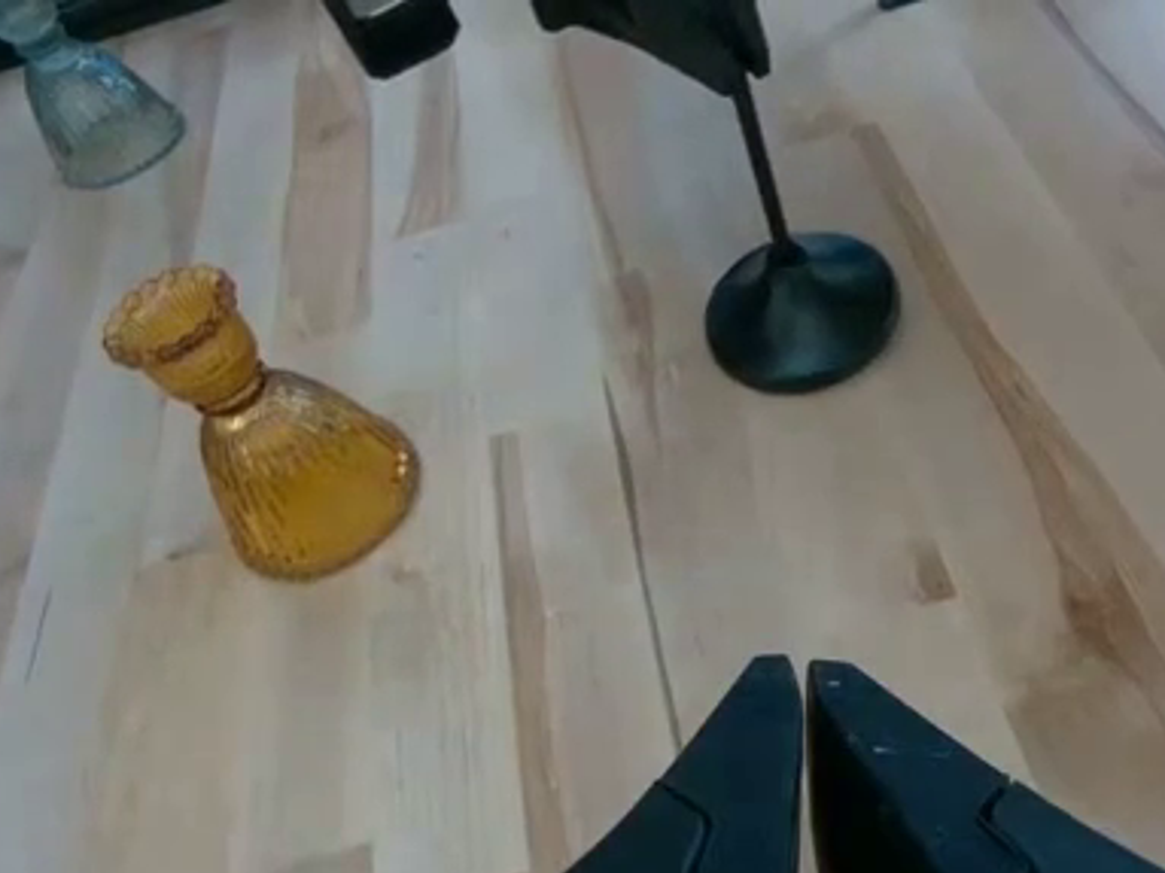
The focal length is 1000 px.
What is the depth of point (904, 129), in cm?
40.0
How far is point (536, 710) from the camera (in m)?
0.28
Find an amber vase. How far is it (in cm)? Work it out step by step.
Position in the image: (308, 460)
Edge pixels: (124, 298), (372, 545)
Size in the image = sqrt((372 - 124)^2 + (545 - 298)^2) = 350 px
Real size: about 10.0 cm
Distance = focal length * real size / size in the image = 1000 * 10.0 / 350 = 28.6 cm
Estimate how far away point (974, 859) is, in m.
0.07
